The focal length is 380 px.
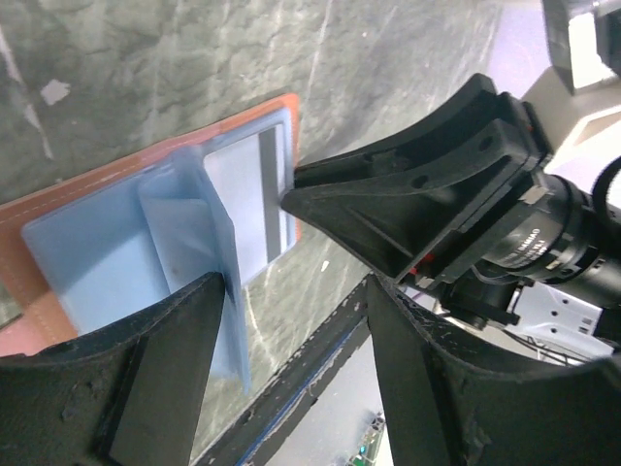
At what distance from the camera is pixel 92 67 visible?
0.128 metres

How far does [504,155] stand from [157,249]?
0.493ft

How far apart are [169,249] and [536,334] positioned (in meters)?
0.407

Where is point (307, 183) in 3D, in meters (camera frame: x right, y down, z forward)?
(-0.002, -0.032, 0.233)

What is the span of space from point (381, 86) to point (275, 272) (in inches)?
6.71

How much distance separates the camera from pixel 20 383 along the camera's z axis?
1.85 inches

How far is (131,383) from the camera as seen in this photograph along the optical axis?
76 millimetres

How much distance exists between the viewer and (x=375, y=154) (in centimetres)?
21.5

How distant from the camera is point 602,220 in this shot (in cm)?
19.6

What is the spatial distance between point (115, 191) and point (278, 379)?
0.244 metres

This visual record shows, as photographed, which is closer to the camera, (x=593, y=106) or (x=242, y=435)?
(x=593, y=106)

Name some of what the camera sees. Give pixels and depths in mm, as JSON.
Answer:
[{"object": "striped card", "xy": [243, 194], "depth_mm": 195}]

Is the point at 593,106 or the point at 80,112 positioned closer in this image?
the point at 80,112

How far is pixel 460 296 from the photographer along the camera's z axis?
45.0 centimetres

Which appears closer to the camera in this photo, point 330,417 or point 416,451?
point 416,451

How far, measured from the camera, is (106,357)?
6.8 cm

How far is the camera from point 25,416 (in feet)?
0.172

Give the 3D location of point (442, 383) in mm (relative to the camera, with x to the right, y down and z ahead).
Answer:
(24, 26, 67)
